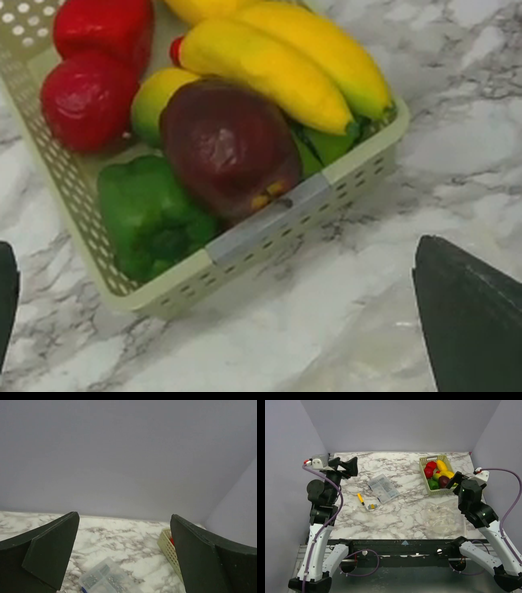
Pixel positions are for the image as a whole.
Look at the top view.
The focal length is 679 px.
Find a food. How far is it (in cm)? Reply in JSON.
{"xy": [210, 104], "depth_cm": 37.0}
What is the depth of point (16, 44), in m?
0.56
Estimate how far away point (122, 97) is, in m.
0.48
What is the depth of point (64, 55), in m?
0.51
